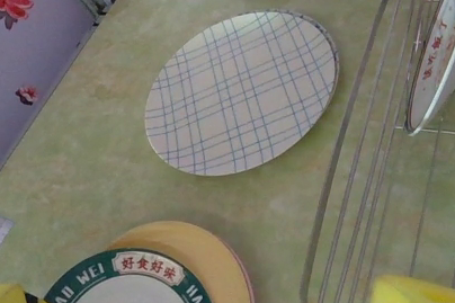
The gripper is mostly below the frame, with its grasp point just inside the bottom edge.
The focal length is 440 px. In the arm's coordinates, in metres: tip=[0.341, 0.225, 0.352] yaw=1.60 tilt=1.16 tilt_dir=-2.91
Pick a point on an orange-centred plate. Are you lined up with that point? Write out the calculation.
Orange-centred plate: pixel (198, 249)
Where the gripper would land if lowered vertically: below the picture
Error right in the picture ~ -0.145 m
Error up in the picture ~ 0.161 m
Picture right, in the arm's axes = (cos(yaw), sin(yaw)) = (cos(1.60), sin(1.60)) = (-0.029, 1.000)
Picture up, in the arm's axes = (-sin(yaw), cos(yaw)) = (-1.000, -0.029)
Move = error right * picture right + error up * picture up = -0.145 * (-0.029, 1.000) + 0.161 * (-1.000, -0.029) = (-0.157, -0.150) m
New position = tip + move = (0.341, 0.225) + (-0.157, -0.150) = (0.184, 0.075) m
Length of the move = sqrt((-0.157)**2 + (-0.150)**2) = 0.217 m
Lined up (within 0.02 m)? 0.217 >= 0.02, so no
